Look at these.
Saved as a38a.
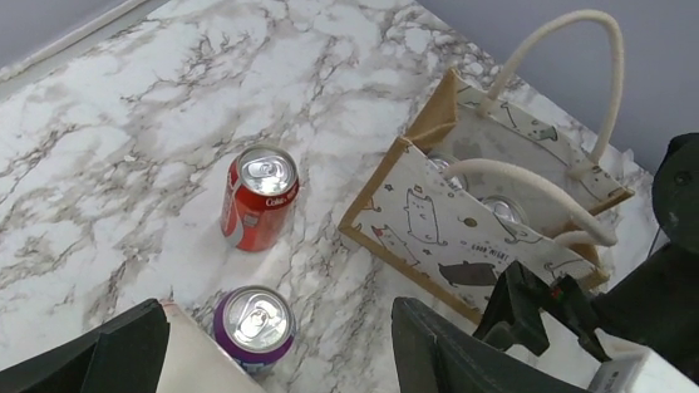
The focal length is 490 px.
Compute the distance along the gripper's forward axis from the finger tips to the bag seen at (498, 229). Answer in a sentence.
In the gripper's forward direction, the gap from the tips to the bag seen at (498, 229) measures 0.205 m.
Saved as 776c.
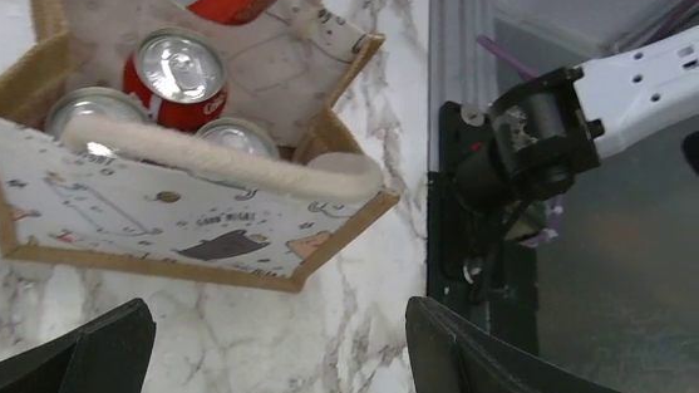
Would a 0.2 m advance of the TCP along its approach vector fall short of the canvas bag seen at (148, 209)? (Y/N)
N.
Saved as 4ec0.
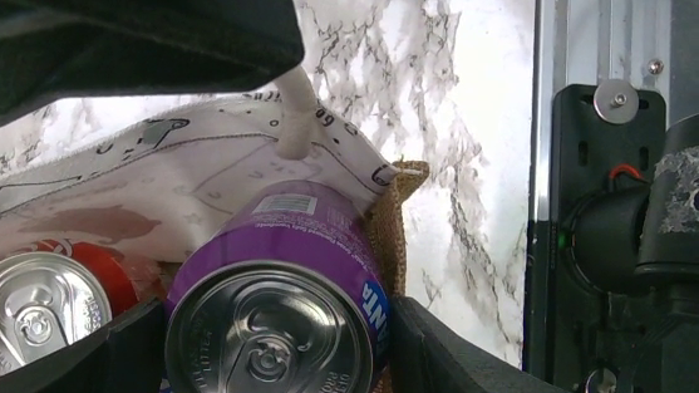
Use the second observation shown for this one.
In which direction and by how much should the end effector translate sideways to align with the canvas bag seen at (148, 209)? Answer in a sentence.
Measured left/right from the fingertips, the canvas bag seen at (148, 209) sits 0.074 m to the left.
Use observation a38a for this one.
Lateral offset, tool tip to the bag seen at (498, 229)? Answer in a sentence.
The lateral shift required before the jaws line up with the bag seen at (498, 229) is 0.181 m to the right.
